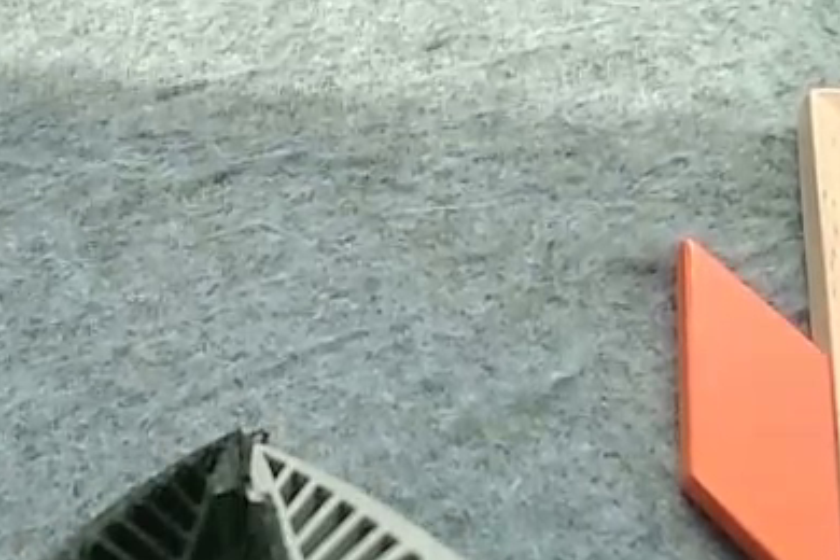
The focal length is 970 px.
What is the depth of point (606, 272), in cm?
19.8
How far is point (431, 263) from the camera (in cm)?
20.2
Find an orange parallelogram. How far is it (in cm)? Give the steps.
Position in the image: (757, 427)
Edge pixels: (679, 442), (834, 430)
Span in the image = sqrt((834 - 679)**2 + (442 - 430)**2) = 155 px
True span ~ 2.6 cm
Depth = focal length * true span / span in the image = 970 * 2.6 / 155 = 16.3 cm
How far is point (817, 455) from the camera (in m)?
0.171
